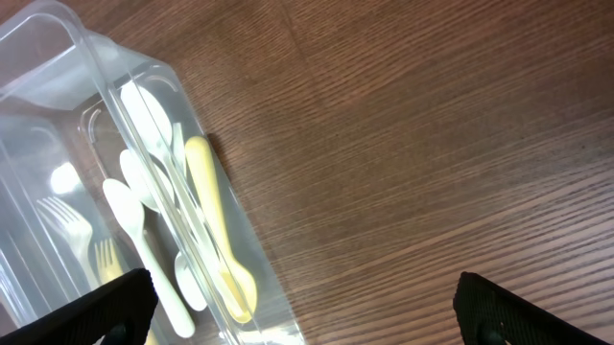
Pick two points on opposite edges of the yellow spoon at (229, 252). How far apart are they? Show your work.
Actual size ≈ 15.7 cm
Edges: (197, 137), (248, 320)
Size in the image = sqrt((248 - 197)^2 + (320 - 137)^2) = 190 px
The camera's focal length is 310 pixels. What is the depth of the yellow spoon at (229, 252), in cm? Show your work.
Depth = focal length * actual size / size in the image = 310 * 15.7 / 190 = 25.6 cm
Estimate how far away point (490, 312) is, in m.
0.077
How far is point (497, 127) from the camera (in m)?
0.217
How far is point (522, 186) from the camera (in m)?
0.219
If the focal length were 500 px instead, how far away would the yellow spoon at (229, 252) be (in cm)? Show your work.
Depth = focal length * actual size / size in the image = 500 * 15.7 / 190 = 41.3 cm
